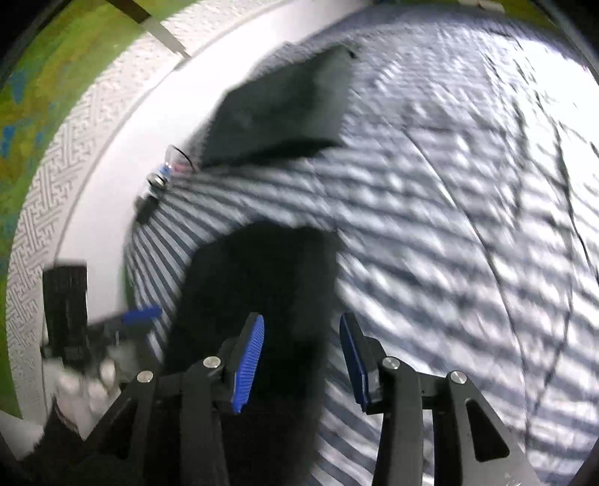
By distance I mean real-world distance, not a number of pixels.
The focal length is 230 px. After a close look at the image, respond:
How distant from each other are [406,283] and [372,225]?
0.06m

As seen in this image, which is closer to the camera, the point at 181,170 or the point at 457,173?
the point at 457,173

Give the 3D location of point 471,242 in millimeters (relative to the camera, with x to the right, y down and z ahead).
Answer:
(135, -13, 146)

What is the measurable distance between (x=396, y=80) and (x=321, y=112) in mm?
148

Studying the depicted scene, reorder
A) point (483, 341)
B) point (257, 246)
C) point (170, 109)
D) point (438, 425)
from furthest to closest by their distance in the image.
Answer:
point (170, 109)
point (257, 246)
point (483, 341)
point (438, 425)

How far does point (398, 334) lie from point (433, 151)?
180mm

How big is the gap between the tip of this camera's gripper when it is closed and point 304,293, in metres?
0.07

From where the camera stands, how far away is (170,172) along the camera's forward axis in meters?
0.55

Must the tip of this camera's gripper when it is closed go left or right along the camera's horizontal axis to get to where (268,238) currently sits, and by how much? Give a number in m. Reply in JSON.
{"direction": "left", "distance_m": 0.035}

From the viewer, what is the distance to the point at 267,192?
28.7cm

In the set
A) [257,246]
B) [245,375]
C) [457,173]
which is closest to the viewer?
[245,375]

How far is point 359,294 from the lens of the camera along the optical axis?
181 mm

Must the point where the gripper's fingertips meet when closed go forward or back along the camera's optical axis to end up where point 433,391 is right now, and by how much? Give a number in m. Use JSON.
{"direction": "back", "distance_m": 0.065}

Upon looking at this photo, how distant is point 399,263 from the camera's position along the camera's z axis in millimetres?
173

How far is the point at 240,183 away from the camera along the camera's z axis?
1.098 ft

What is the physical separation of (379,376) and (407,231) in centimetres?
13.8

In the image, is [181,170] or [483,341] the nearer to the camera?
[483,341]

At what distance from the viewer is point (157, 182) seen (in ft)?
1.69

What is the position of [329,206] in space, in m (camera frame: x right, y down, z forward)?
(0.029, -0.052, 0.228)

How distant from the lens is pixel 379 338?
0.530ft

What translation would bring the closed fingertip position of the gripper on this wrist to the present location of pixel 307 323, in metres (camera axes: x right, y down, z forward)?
(0.005, 0.016, 0.054)

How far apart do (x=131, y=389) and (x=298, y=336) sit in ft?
0.46

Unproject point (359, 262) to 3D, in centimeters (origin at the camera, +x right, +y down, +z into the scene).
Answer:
(5.0, 0.4, 19.2)

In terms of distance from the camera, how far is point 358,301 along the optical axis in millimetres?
180

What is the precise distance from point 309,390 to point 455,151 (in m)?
0.26

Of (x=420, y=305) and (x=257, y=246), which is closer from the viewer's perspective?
(x=420, y=305)

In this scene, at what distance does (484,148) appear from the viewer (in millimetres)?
158
